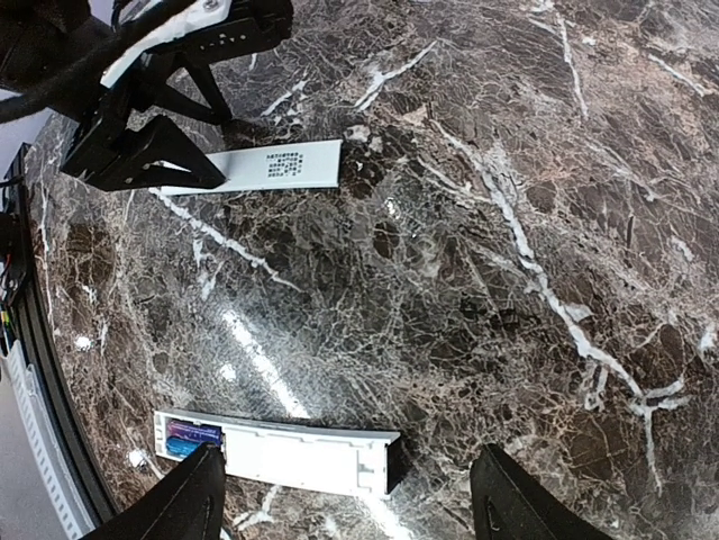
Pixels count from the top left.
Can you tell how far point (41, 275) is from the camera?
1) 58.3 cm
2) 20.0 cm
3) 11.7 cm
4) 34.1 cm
4
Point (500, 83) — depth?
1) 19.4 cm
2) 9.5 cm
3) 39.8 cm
1
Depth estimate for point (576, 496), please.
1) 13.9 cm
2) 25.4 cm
1
